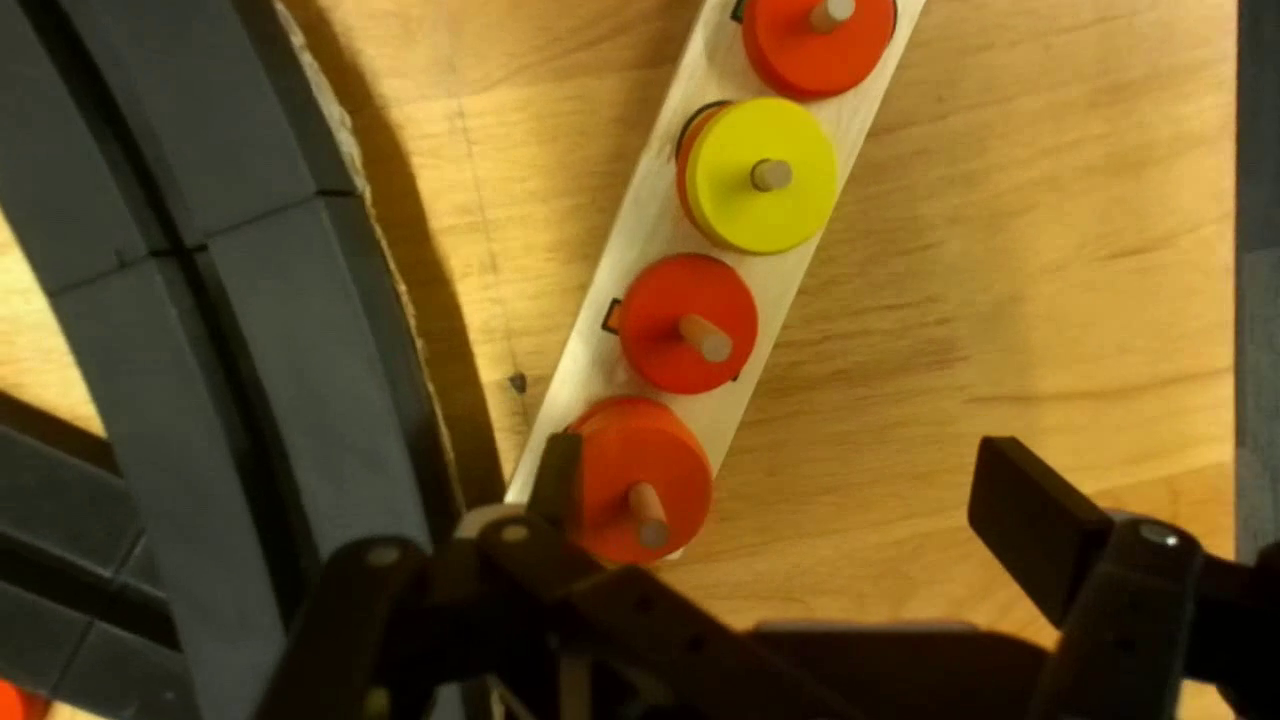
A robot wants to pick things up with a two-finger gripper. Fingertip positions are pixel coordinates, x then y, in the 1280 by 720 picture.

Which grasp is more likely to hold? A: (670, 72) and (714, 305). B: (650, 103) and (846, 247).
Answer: B

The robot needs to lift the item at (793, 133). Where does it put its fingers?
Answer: [[730, 61], [767, 293]]

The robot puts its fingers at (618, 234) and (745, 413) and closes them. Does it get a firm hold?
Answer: Yes

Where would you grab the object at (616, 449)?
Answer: [[507, 388], [790, 437]]

